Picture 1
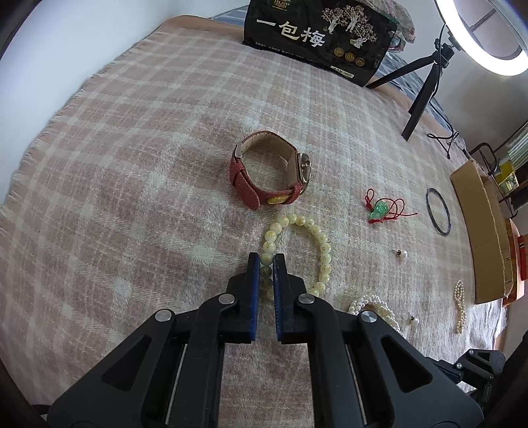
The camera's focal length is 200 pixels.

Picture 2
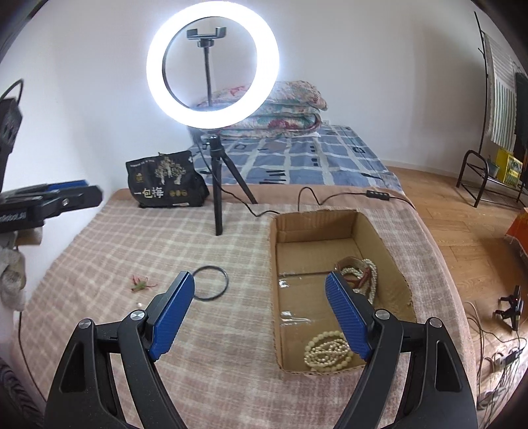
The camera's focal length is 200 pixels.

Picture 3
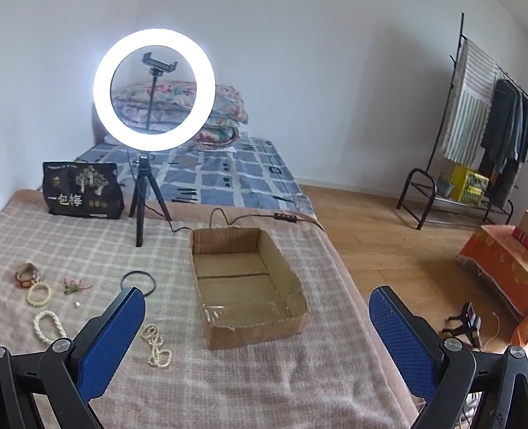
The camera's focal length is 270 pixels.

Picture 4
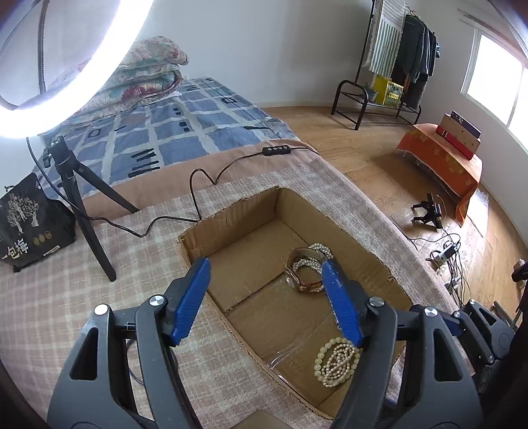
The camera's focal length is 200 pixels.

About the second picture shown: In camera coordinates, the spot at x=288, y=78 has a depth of 48.2 inches.
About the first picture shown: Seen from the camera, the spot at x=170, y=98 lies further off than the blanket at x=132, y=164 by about 1.5 inches.
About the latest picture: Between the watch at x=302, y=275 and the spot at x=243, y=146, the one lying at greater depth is the spot at x=243, y=146.
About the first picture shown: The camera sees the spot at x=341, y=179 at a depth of 6.8 inches.
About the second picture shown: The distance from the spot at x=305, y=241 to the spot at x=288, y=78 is 54.3 inches.
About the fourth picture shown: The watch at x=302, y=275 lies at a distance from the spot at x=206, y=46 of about 57.5 inches.
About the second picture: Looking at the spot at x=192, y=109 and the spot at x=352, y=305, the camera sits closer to the spot at x=352, y=305.
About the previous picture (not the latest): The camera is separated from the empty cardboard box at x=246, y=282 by 20.6 inches.
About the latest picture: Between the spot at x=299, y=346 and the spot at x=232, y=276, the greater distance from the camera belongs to the spot at x=232, y=276.
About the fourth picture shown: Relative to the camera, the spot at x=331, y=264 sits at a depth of 4.1 inches.
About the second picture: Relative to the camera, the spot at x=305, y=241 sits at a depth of 14.6 inches.
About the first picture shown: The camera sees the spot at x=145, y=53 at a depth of 7.7 inches.
